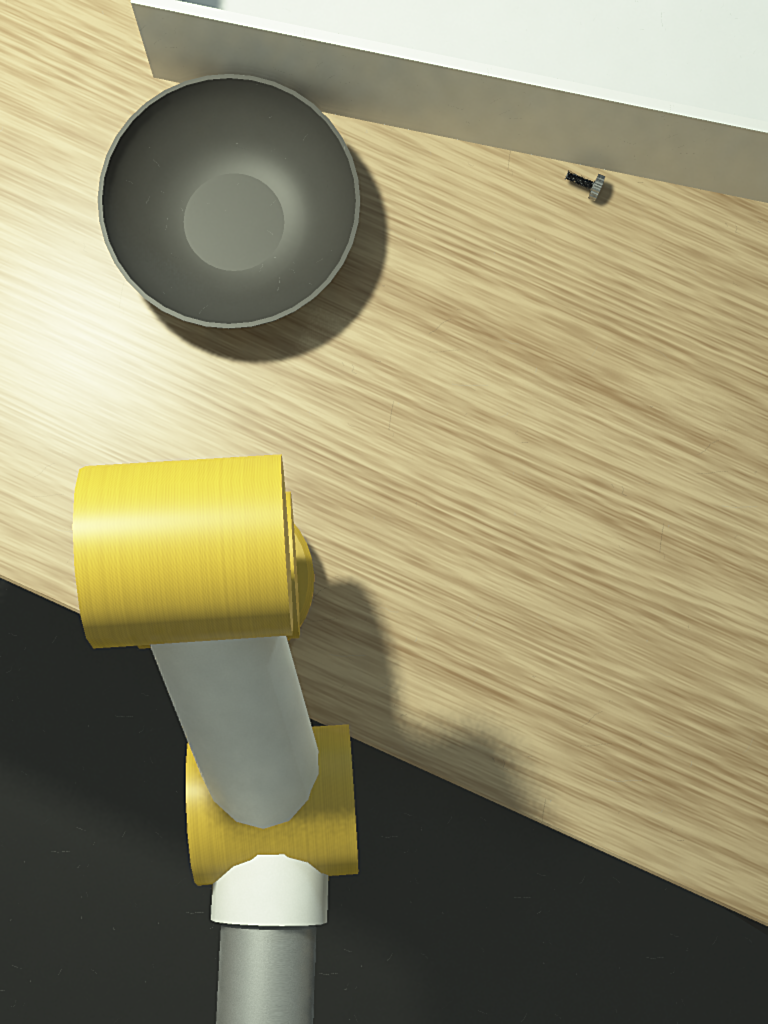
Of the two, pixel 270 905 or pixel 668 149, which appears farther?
pixel 668 149

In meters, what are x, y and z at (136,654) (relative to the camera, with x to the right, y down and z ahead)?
(-0.303, 0.174, 1.747)

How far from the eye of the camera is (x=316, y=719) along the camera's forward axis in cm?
100.3

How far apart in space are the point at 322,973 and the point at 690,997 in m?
0.447

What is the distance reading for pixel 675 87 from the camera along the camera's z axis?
1058mm

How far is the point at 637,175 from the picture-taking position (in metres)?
1.051

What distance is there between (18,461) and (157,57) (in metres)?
0.302

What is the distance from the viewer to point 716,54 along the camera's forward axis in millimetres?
1062

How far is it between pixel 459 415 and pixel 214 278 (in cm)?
20.2

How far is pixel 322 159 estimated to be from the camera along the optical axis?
1019 mm

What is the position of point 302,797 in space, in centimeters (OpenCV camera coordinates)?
(-4.8, 16.8, 83.9)

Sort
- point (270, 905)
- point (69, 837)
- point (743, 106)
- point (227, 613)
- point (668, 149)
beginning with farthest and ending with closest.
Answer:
1. point (69, 837)
2. point (743, 106)
3. point (668, 149)
4. point (270, 905)
5. point (227, 613)

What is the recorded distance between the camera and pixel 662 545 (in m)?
1.024

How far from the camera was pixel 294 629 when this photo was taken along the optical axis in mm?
864

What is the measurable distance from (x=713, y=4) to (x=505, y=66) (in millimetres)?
164

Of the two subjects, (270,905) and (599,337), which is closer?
(270,905)

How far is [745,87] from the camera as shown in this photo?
1.060 m

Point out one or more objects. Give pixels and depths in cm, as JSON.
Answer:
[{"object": "bolt", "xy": [587, 183], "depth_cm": 103.8}]
